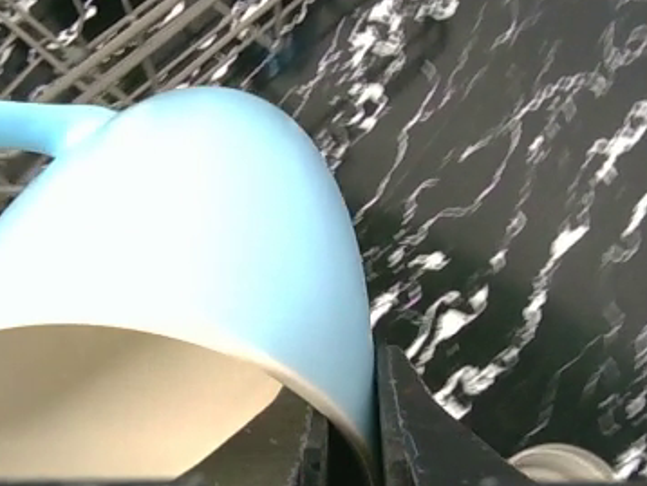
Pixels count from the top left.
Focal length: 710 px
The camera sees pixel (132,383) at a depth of 0.159 m.
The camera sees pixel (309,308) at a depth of 0.111 m.
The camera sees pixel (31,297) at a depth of 0.093 m.
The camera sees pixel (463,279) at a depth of 0.496 m.
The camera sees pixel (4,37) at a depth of 0.598 m.
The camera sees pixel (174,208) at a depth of 0.113 m.
